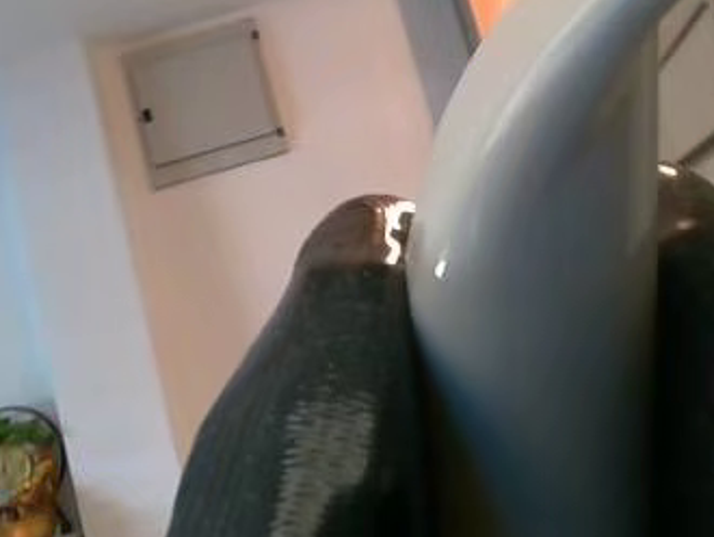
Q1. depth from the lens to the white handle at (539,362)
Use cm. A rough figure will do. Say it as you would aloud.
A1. six centimetres

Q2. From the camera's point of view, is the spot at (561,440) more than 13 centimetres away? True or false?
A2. false

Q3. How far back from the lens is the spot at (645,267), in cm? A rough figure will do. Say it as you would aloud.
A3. seven centimetres

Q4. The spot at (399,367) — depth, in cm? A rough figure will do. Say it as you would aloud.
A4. six centimetres

